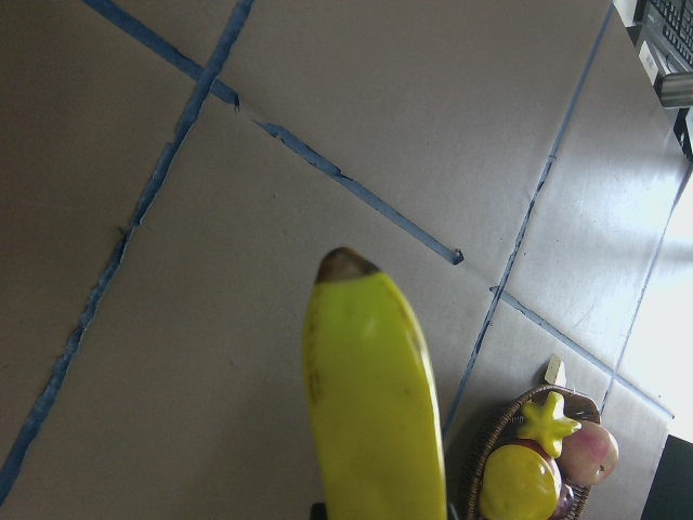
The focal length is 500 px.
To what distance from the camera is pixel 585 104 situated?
24.75 inches

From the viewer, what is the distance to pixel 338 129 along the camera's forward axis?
0.394 metres

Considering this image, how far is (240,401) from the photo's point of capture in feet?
1.241

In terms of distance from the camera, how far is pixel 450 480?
0.569 m

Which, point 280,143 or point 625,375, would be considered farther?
point 625,375

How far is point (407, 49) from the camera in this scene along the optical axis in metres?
0.426

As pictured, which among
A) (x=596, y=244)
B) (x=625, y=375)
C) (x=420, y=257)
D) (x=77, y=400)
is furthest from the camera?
(x=625, y=375)

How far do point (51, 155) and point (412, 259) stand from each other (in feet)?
0.995

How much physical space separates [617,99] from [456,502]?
56.1 cm

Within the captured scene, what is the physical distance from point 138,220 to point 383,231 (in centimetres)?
20.9

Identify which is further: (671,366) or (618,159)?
(671,366)

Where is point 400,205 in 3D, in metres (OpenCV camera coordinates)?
(0.047, -0.052, 0.451)

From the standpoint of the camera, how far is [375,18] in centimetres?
39.9

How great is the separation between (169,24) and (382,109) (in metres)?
0.181

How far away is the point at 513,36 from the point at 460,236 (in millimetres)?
212

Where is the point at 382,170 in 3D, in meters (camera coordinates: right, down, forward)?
(0.031, -0.079, 0.430)

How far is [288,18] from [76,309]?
0.237 metres

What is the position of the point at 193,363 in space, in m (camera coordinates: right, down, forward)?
(-0.106, 0.070, 0.349)

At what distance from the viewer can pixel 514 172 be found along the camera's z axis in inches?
21.89

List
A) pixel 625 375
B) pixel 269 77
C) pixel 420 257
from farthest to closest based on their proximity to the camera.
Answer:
pixel 625 375 > pixel 420 257 > pixel 269 77

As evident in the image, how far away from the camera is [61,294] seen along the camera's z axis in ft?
0.947

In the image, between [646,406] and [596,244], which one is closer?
[596,244]

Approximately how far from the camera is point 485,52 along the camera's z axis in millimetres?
490
